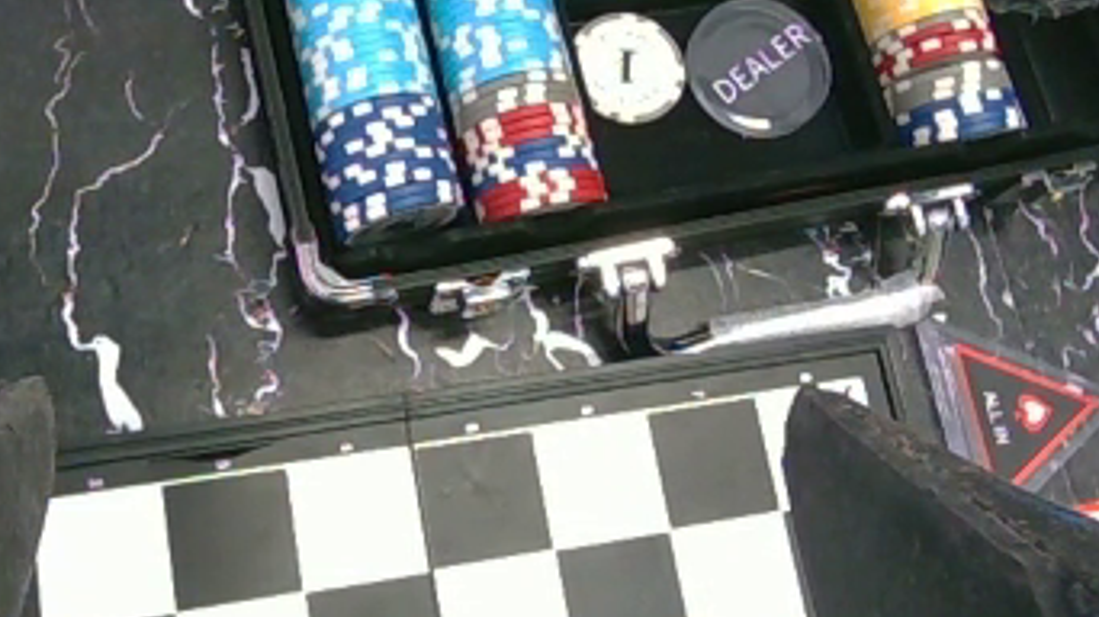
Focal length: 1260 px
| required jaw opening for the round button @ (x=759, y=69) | 4.9 centimetres |
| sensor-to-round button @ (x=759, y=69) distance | 42.6 centimetres |
